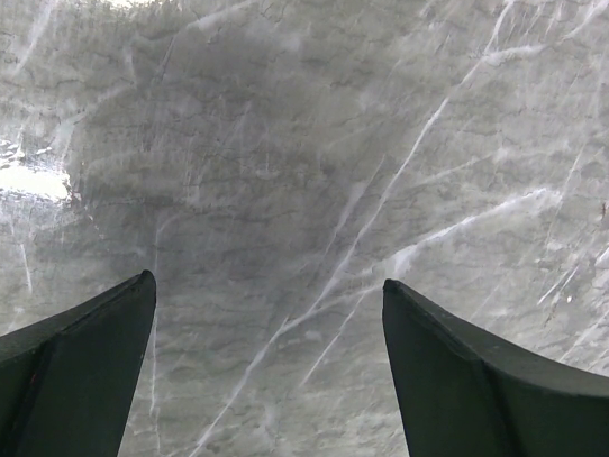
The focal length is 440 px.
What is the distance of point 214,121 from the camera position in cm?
16.1

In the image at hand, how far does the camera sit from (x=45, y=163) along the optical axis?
14.8 cm

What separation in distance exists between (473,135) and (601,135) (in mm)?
75

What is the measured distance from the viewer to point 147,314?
140 mm

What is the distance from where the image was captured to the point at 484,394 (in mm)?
74

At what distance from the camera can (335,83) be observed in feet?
0.56

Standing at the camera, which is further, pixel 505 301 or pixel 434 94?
pixel 505 301

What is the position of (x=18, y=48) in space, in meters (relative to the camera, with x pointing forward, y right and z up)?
(0.134, -0.090, 0.057)

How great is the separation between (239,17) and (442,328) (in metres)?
0.12

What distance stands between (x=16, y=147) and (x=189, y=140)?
0.190 feet

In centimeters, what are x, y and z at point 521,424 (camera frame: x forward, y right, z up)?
(6.3, 3.1, -2.8)

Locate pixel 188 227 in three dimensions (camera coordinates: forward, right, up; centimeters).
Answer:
(17.3, -4.6, 0.0)

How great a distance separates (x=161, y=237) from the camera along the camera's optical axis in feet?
0.56

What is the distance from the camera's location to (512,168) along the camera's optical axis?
212 mm

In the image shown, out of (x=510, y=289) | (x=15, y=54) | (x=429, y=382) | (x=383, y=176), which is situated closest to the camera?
(x=429, y=382)

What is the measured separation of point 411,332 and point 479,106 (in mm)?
121

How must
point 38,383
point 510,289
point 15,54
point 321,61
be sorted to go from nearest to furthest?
point 38,383, point 15,54, point 321,61, point 510,289

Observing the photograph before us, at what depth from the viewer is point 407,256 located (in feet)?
0.69

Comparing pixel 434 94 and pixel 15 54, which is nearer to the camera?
pixel 15 54

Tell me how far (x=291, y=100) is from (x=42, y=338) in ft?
0.39

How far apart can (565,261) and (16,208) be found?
265mm

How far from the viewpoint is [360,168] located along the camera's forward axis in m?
0.19

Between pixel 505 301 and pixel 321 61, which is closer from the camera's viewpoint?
pixel 321 61
